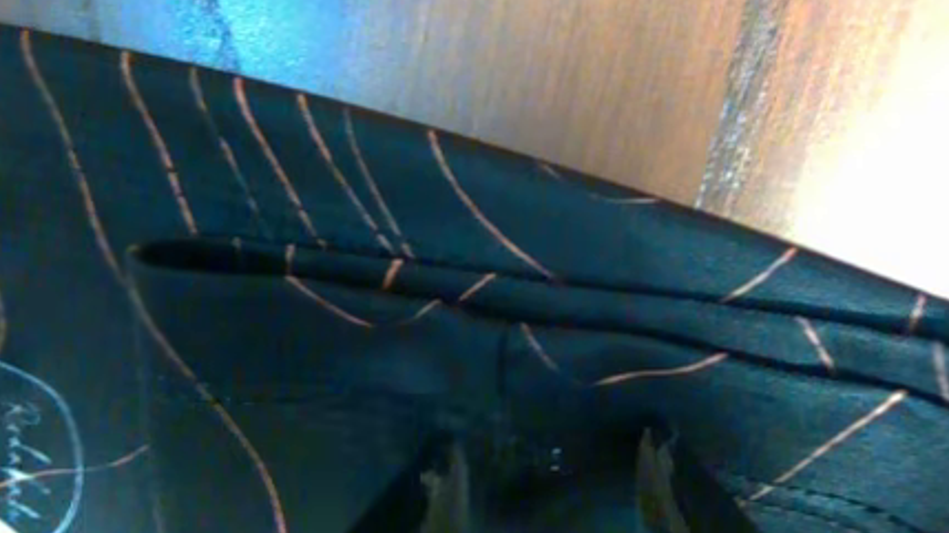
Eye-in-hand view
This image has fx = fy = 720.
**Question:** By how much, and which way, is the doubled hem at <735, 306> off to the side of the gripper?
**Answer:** right: 2.3 cm

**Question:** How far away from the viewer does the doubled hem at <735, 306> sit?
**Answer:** 8.9 cm

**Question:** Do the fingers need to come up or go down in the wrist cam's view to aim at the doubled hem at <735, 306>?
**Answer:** up

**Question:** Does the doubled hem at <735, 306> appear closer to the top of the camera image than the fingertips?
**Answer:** yes

